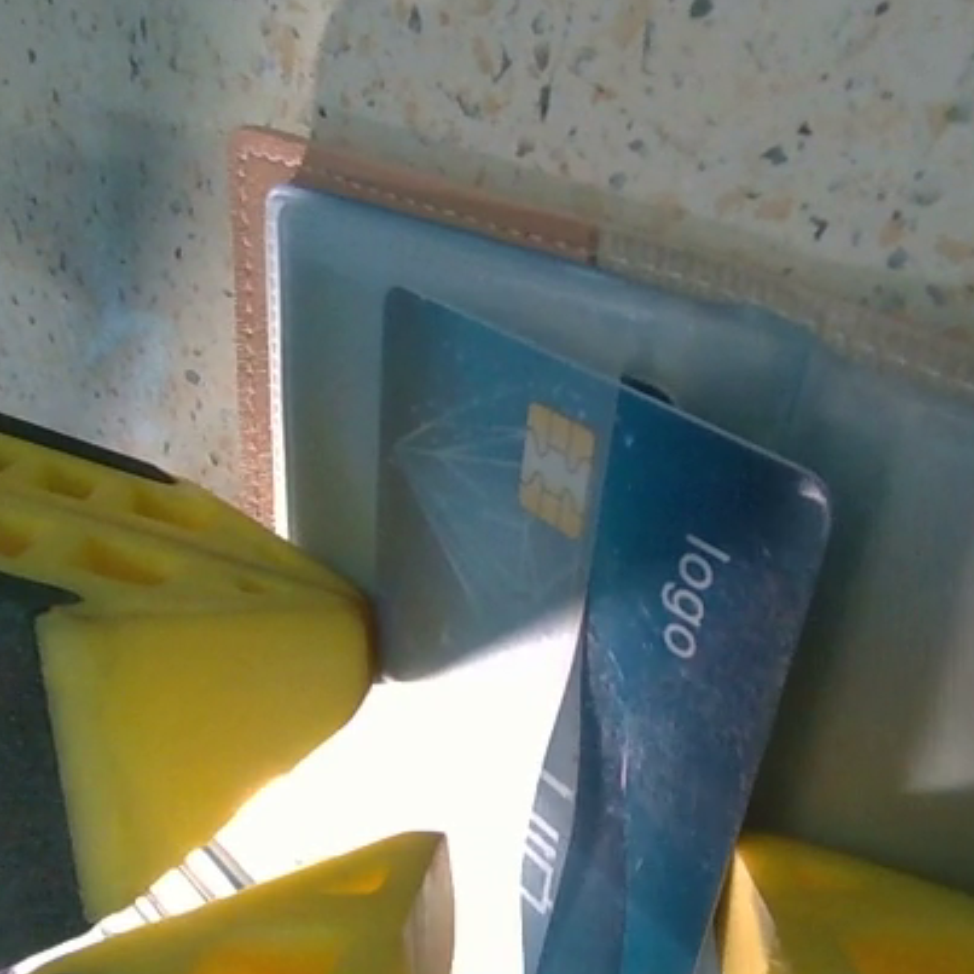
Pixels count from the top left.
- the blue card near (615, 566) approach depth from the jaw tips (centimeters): 1.0
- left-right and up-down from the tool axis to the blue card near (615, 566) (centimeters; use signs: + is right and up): (0.3, 3.0)
